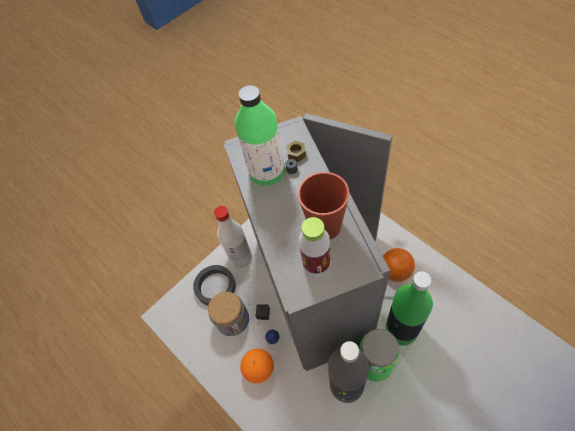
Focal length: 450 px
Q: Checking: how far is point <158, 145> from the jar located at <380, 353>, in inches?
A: around 66.1 inches
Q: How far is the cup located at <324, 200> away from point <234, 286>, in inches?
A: around 19.1 inches
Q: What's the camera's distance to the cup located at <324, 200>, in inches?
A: around 28.3 inches
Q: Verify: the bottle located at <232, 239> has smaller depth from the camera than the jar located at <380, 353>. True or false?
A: false
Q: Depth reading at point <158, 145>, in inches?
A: around 87.0 inches
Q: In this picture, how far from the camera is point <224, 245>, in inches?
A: around 41.6 inches
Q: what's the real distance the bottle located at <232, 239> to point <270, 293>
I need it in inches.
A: around 7.2 inches
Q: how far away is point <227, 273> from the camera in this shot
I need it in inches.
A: around 44.4 inches
